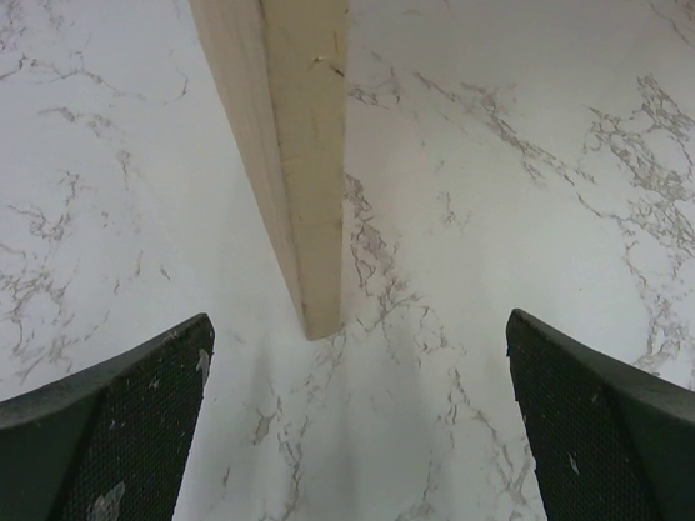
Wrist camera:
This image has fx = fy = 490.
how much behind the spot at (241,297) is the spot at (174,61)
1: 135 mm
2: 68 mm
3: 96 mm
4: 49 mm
2
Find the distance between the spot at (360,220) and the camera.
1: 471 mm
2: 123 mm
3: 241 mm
3
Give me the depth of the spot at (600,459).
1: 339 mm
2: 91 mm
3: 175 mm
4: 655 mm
2
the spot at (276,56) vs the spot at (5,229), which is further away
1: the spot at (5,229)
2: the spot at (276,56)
1
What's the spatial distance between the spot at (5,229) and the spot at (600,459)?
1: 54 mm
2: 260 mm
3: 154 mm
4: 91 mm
2
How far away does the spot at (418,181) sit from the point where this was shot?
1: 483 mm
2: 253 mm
2
